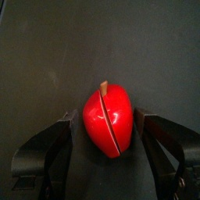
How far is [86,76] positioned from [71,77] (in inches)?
0.80

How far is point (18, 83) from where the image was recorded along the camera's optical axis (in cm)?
17.4

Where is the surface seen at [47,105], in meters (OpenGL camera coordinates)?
(-0.071, -0.005, -0.168)

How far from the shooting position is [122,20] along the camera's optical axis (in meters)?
0.165

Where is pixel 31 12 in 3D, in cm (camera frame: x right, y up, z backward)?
(-10.2, 9.9, -18.1)

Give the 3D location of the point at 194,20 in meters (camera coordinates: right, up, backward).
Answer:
(0.122, 0.078, -0.157)

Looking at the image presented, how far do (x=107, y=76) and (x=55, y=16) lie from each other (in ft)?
0.335

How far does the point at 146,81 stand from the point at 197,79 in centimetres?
6.2

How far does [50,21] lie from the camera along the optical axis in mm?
177

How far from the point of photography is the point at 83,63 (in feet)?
0.544

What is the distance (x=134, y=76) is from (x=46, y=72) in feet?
0.396

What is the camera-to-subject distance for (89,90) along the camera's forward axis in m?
0.163

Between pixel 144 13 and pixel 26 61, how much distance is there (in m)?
0.171

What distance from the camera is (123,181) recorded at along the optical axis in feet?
0.498

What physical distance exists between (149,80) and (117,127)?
0.071 meters

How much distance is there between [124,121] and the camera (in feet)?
0.397

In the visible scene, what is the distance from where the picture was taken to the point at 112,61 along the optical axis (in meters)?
0.162

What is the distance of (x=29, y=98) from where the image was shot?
17.1 cm
